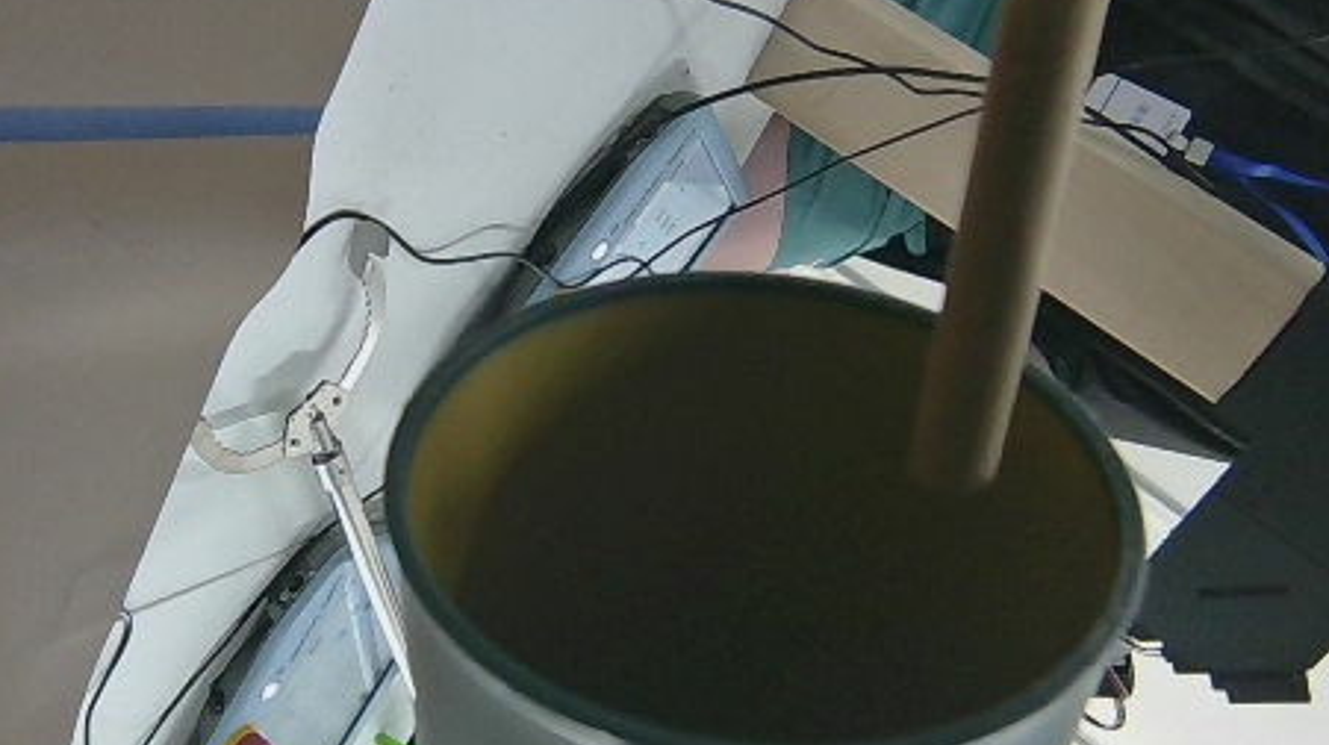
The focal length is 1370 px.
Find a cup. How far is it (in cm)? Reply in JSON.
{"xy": [755, 690], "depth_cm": 18.6}
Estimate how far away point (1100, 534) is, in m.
0.145
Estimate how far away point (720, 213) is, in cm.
104.5
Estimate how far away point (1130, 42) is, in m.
1.212
